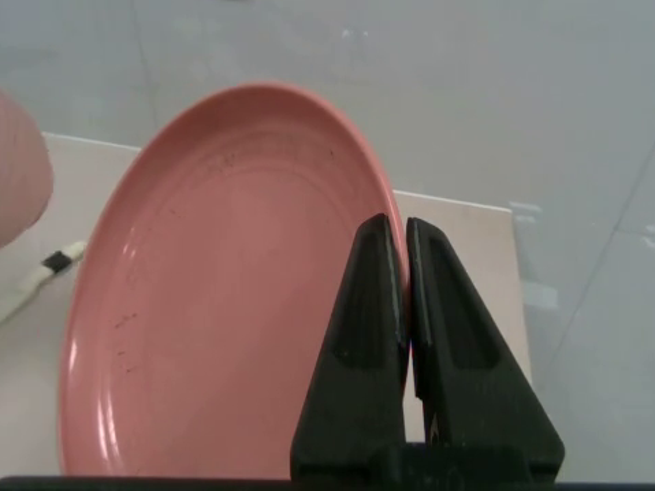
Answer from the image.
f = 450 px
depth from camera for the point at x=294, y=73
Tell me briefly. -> The point at x=294, y=73 is at a depth of 0.672m.
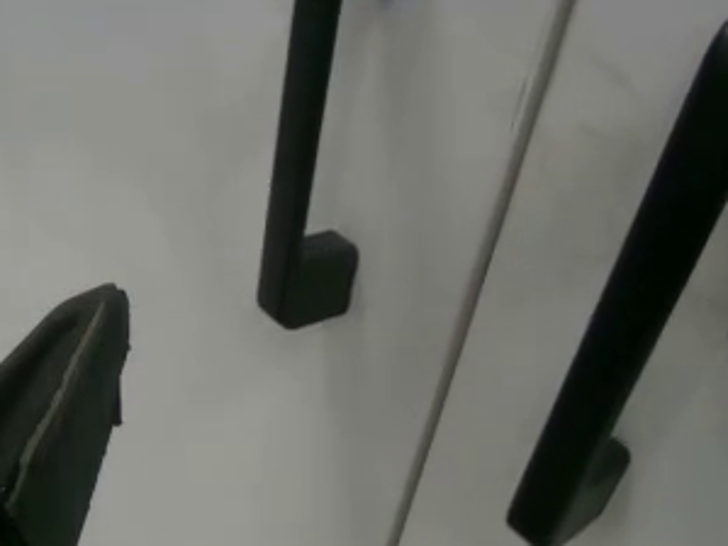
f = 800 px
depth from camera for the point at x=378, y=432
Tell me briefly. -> The point at x=378, y=432 is at a depth of 0.204m.
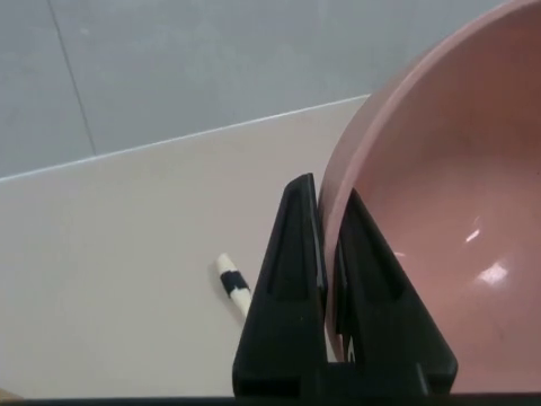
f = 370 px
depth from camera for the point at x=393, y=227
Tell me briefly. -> The point at x=393, y=227 is at a depth of 0.140m.
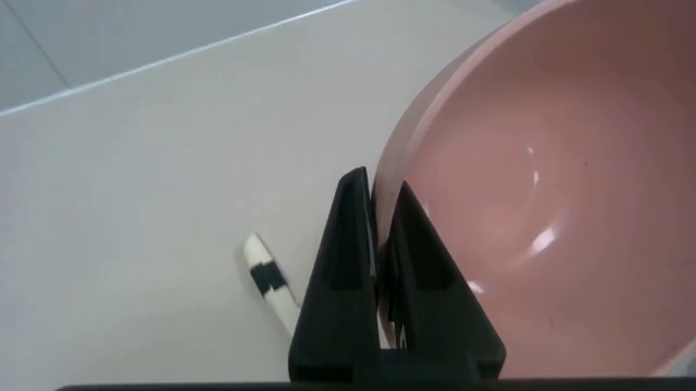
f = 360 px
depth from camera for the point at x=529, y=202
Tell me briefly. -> The point at x=529, y=202 is at a depth of 0.151m.
